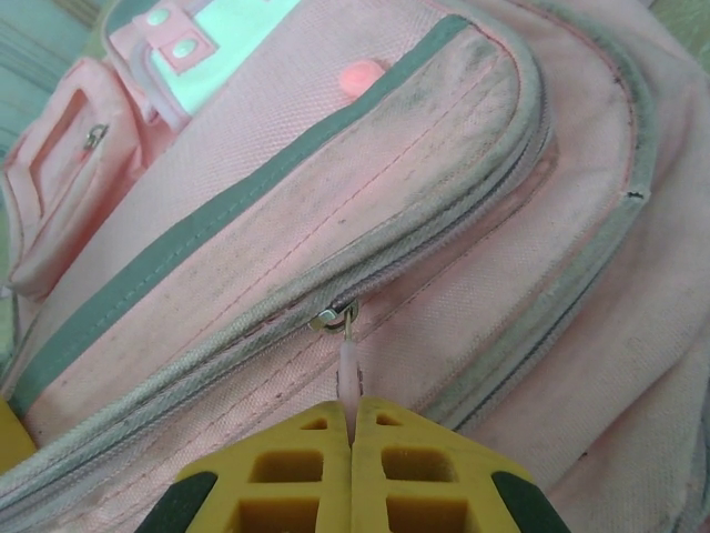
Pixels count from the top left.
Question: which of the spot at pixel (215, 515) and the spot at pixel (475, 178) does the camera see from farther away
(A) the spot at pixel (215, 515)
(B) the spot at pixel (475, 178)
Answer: B

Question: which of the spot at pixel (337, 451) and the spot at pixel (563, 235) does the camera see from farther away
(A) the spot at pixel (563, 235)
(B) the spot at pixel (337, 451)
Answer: A

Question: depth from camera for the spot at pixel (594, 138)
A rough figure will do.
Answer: 5 in

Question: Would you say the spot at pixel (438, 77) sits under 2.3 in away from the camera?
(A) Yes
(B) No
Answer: B

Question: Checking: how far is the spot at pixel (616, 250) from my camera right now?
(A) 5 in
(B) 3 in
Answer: A

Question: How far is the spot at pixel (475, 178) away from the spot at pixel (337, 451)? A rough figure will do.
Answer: 3 in

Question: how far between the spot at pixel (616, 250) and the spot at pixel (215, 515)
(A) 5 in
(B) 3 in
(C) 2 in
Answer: A

